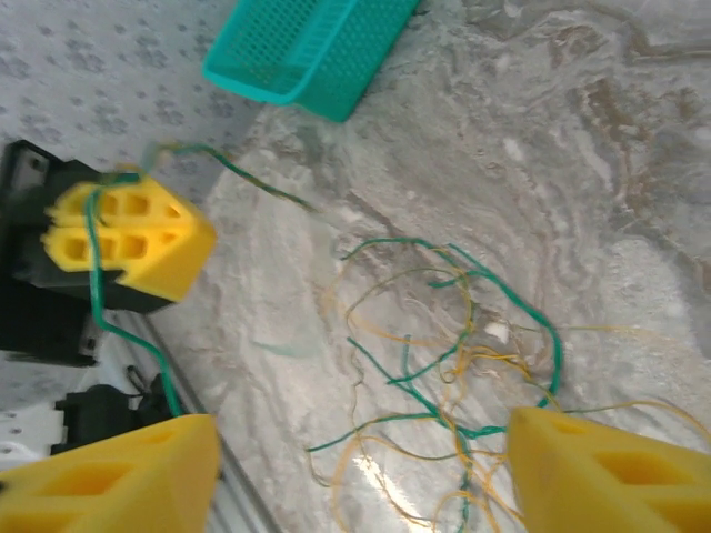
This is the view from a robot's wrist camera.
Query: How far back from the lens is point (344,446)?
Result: 0.424m
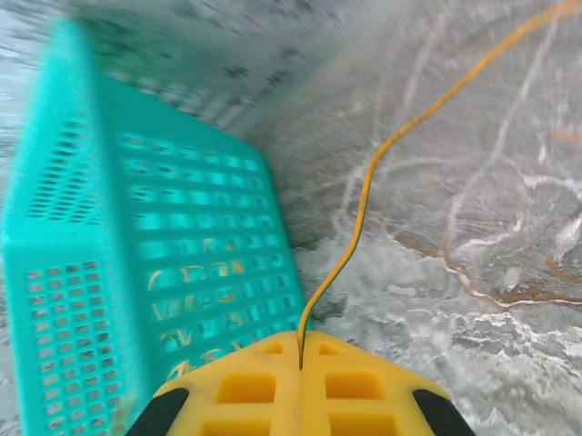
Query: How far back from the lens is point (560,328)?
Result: 0.116m
